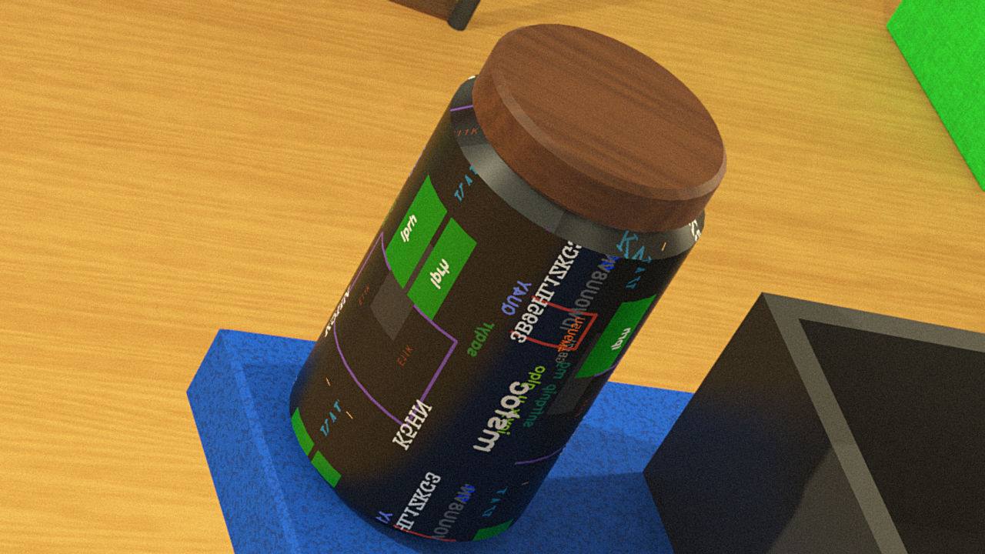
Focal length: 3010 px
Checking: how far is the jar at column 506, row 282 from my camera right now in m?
0.77 m
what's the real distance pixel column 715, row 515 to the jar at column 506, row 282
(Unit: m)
0.13 m
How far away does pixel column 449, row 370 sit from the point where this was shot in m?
0.79 m
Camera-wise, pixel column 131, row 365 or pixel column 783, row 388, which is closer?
pixel column 783, row 388
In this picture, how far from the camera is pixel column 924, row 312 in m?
2.82 m
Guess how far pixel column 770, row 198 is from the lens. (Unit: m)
2.85 m
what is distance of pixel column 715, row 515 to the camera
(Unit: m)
0.86 m
